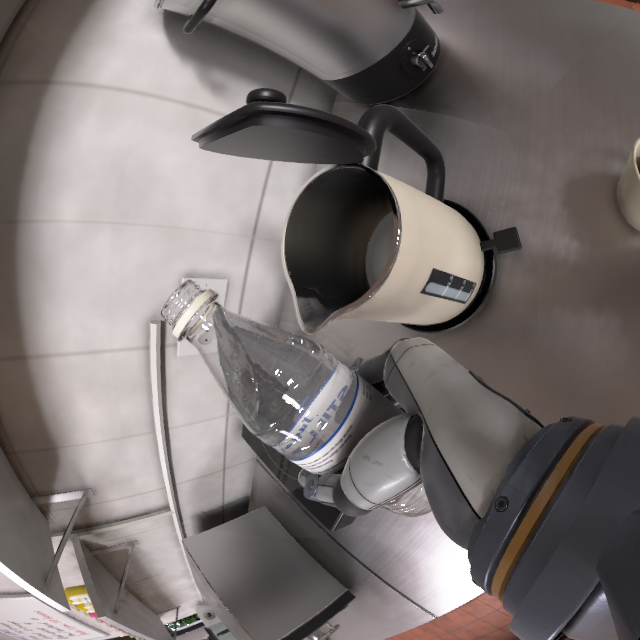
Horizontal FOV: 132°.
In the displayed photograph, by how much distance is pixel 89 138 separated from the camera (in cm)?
22.4

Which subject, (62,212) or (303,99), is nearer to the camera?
(62,212)

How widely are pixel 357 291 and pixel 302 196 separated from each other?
137mm

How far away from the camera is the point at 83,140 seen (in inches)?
8.61

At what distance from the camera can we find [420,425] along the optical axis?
8.8 centimetres

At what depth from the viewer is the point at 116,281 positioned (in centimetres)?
33.7

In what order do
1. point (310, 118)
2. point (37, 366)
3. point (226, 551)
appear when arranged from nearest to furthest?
point (310, 118)
point (37, 366)
point (226, 551)

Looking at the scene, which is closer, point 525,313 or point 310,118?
point 310,118

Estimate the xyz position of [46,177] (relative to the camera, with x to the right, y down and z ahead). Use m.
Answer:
(-0.361, -0.188, 0.202)

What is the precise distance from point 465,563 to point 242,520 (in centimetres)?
58.7

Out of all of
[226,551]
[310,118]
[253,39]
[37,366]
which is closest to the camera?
[310,118]

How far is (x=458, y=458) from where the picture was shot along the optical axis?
0.064 meters

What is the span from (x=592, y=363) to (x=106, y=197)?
654mm

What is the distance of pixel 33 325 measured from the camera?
253 mm

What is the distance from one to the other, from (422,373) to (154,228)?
413 millimetres

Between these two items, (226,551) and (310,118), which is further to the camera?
(226,551)

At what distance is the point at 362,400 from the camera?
0.137 meters

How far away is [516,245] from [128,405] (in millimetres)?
638

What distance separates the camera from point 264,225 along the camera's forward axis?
485 mm

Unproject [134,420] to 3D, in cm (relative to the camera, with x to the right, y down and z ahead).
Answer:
(-35.8, 19.4, 42.9)

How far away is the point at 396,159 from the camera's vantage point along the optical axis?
37.7 cm

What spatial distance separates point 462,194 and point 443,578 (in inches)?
25.57

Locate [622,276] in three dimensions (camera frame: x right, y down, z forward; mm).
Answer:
(340, -49, 175)
